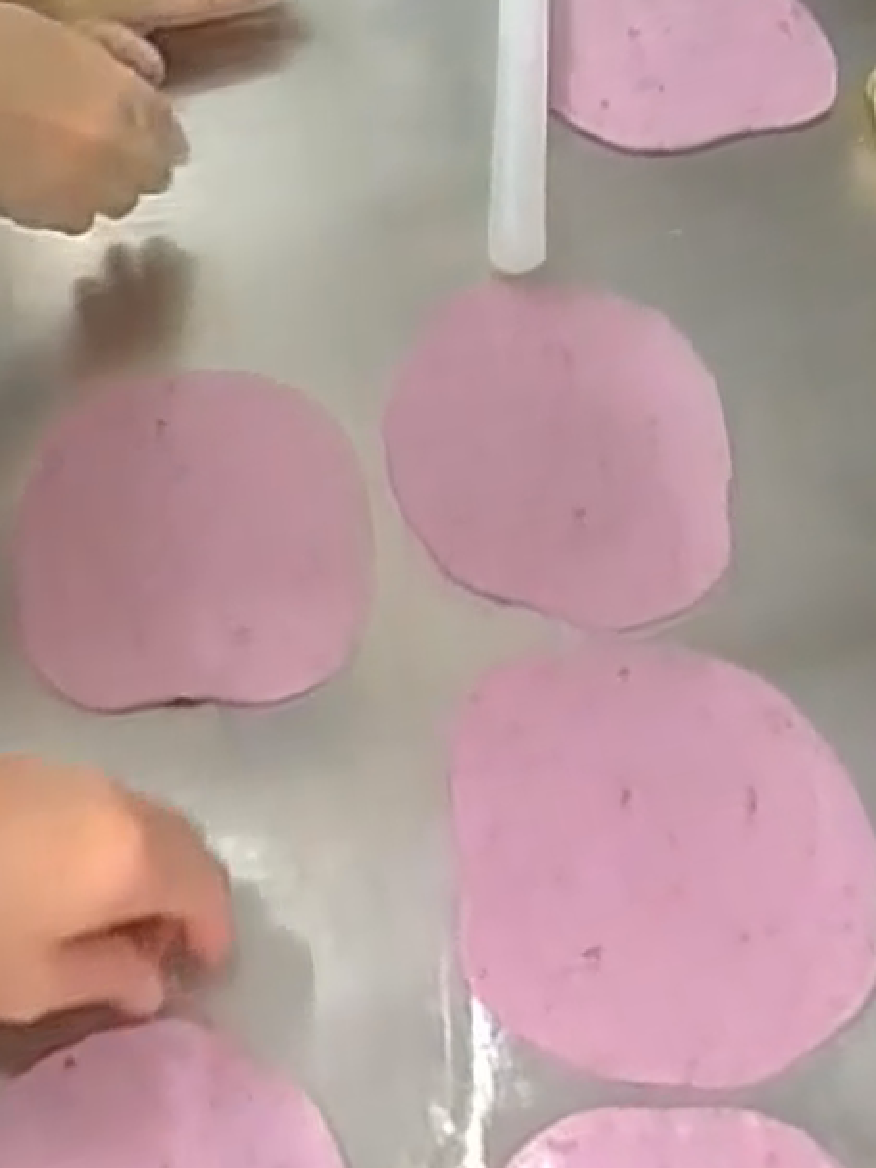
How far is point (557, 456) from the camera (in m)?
0.597
